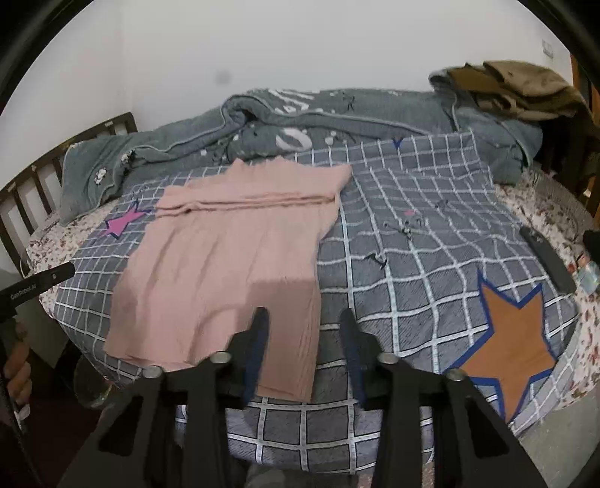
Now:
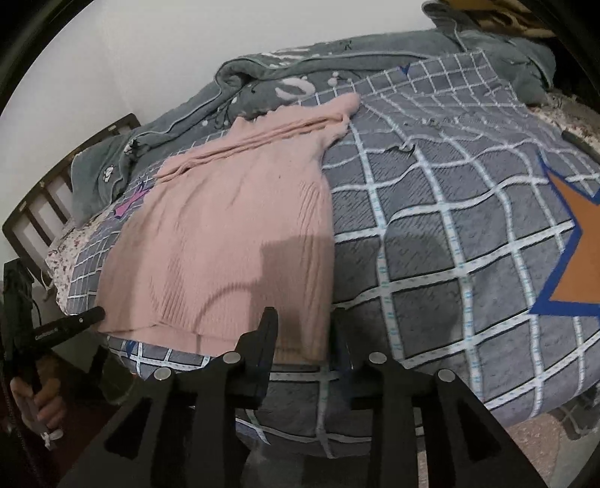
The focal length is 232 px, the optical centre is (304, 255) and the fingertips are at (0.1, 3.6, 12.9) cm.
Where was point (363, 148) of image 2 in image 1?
[349, 251]
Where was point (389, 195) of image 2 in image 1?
[361, 298]
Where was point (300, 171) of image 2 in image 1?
[294, 254]
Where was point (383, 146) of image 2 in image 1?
[363, 252]
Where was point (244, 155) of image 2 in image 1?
[245, 215]
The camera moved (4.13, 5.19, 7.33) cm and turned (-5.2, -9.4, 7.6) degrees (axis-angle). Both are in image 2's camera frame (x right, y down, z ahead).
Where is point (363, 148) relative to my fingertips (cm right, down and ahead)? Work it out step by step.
Same point in image 1: (349, 251)
Lens distortion: too large to triangulate
Depth ~ 17.9 cm
Right of the camera ~ 5.0 cm
Down from the camera ~ -9.1 cm
Offset = (right, down, depth) - fingertips = (5.0, -9.1, 17.9) - (0.1, 3.6, 12.9) = (4.9, -12.7, 5.0) cm
Between the fingers? no
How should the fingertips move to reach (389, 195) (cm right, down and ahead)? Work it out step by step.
Same point in image 1: (361, 298)
Lens distortion: too large to triangulate
Depth ~ 13.6 cm
Right of the camera ~ 5.3 cm
Down from the camera ~ -3.8 cm
Offset = (right, down, depth) - fingertips = (5.3, -3.8, 13.6) - (0.1, 3.6, 12.9) = (5.2, -7.4, 0.7) cm
Between the fingers? no
